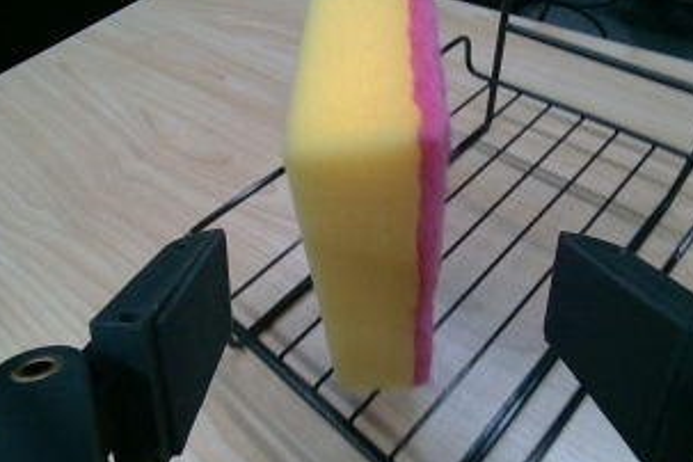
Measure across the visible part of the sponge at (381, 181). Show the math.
True size ~ 2.8 cm
Opposite edges: (289, 181), (444, 181)
Size in the image = 444 - 289 = 155 px
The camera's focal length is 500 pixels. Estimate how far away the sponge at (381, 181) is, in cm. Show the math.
Depth = focal length * true size / size in the image = 500 * 2.8 / 155 = 9.0 cm
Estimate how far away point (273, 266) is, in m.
0.25
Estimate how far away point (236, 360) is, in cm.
22.2
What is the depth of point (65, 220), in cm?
29.1
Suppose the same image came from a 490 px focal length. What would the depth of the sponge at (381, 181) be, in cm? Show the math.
Depth = focal length * true size / size in the image = 490 * 2.8 / 155 = 8.9 cm
